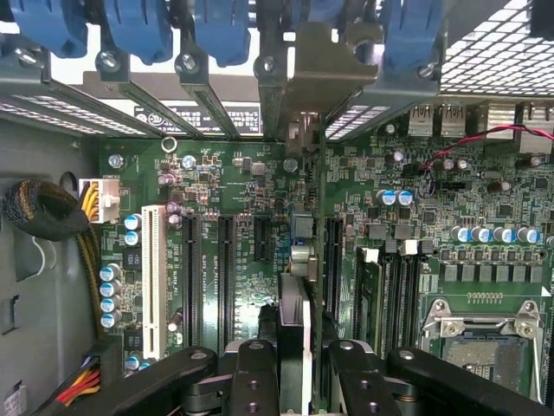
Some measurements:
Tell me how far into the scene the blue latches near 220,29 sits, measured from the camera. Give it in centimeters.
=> Looks like 7.5 centimeters.
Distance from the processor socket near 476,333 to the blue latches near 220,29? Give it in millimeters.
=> I get 220 millimeters.
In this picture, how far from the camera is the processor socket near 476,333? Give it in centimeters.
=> 20.6 centimeters from the camera.
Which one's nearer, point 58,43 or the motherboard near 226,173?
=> Point 58,43, it seems.
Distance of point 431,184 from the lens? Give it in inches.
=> Approximately 7.8 inches.
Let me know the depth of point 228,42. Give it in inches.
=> It's roughly 3.0 inches from the lens.
